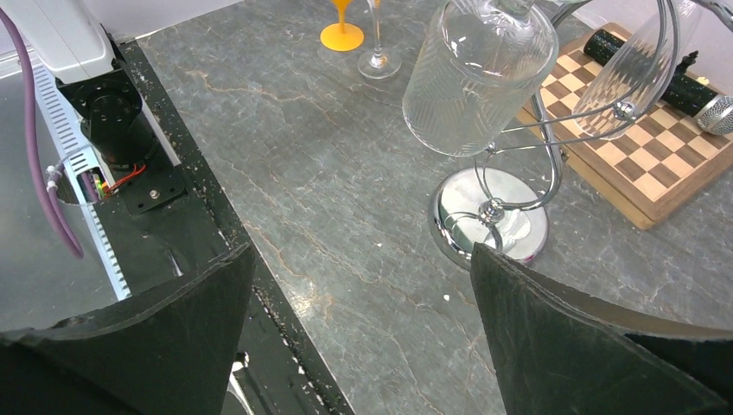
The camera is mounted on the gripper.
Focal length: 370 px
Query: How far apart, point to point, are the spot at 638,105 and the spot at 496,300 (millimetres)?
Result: 221 millimetres
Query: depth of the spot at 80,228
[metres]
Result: 0.446 metres
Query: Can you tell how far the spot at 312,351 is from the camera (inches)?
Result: 15.4 inches
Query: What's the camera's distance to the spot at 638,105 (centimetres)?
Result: 25.4 centimetres
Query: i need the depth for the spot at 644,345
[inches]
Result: 2.3 inches
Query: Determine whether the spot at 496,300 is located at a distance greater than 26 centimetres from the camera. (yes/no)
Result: No
